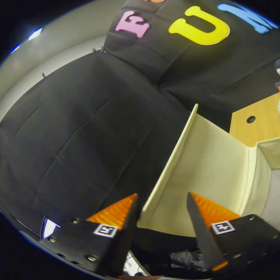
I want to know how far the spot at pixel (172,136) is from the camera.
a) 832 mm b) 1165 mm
a) 832 mm
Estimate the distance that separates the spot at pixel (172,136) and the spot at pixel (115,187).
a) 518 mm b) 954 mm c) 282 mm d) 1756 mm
a) 518 mm
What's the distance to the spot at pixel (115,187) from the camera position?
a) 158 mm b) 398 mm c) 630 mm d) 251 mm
c) 630 mm
